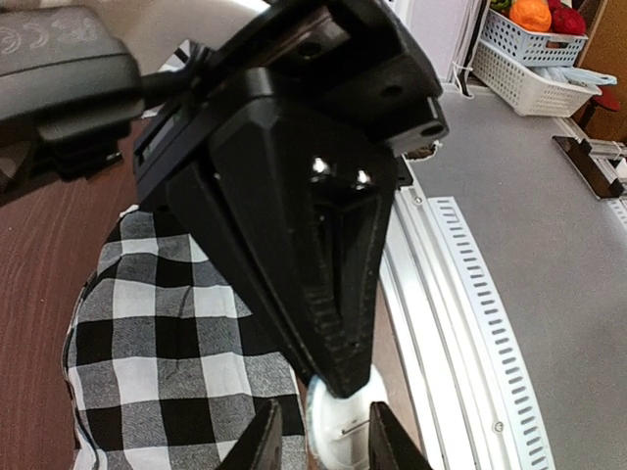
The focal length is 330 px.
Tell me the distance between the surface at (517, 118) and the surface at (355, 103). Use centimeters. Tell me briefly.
They're about 62.7 centimetres apart.
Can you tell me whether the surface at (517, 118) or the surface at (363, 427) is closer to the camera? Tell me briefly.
Looks like the surface at (363, 427).
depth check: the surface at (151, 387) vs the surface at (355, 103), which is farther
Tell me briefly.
The surface at (151, 387) is the more distant one.
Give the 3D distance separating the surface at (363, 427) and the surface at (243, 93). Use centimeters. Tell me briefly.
Close to 9.7 centimetres.
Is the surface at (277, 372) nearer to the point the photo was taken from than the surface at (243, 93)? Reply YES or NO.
NO.
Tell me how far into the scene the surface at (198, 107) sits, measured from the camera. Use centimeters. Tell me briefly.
Its depth is about 8.1 centimetres.
